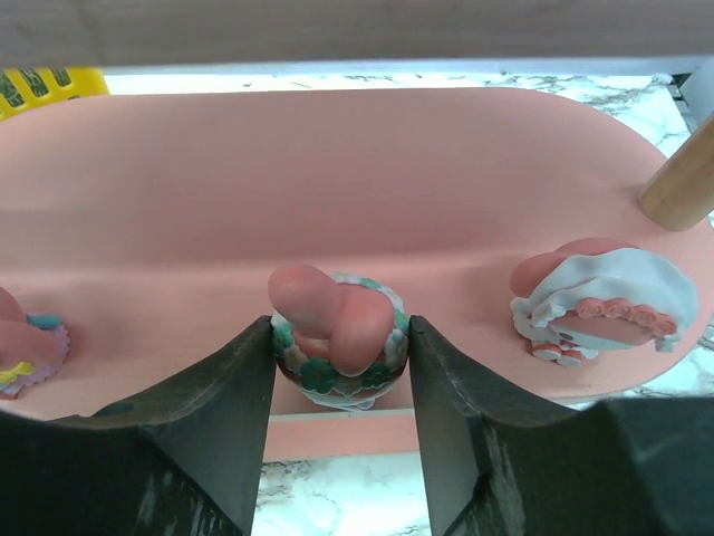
- Could you figure out which of the point at (x=585, y=79) and the point at (x=392, y=369) is farther away?
- The point at (x=585, y=79).
- I want to know how far the point at (x=633, y=299) is from the camera.
- 5 inches.
- How do the point at (x=457, y=490) and the point at (x=581, y=107) compare, which is closer to the camera?
- The point at (x=457, y=490).
- camera to the point at (x=426, y=312) distance pls
- 7 inches.
- How far back from the lens is the point at (x=541, y=178)?
- 9 inches.
